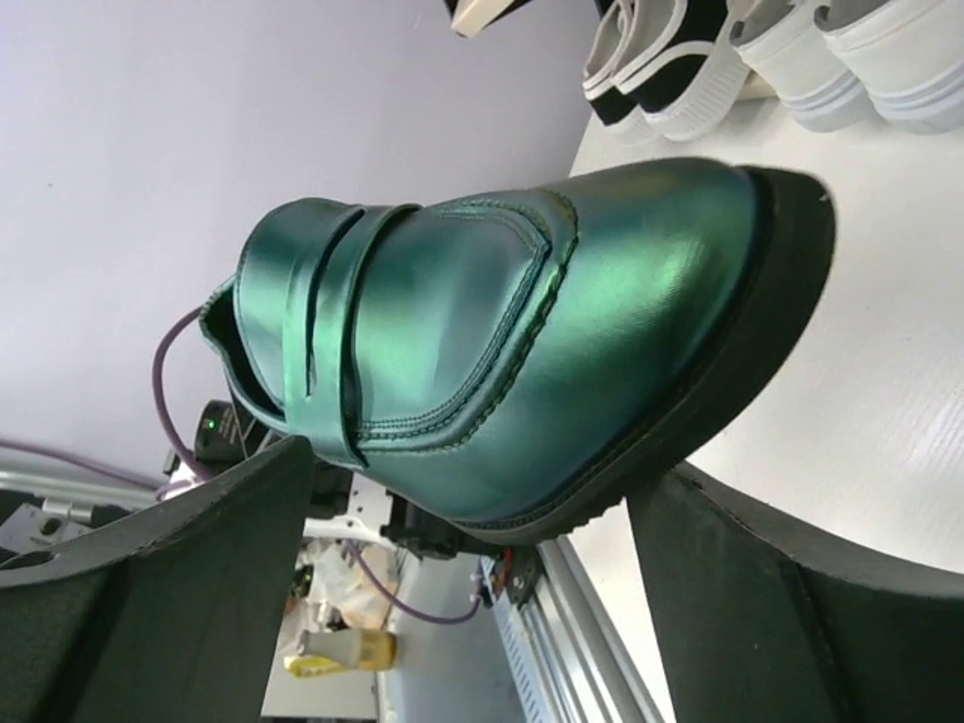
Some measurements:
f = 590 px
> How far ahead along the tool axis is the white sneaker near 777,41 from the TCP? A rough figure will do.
Roughly 0.25 m
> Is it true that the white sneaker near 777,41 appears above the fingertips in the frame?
Yes
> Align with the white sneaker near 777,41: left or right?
Right
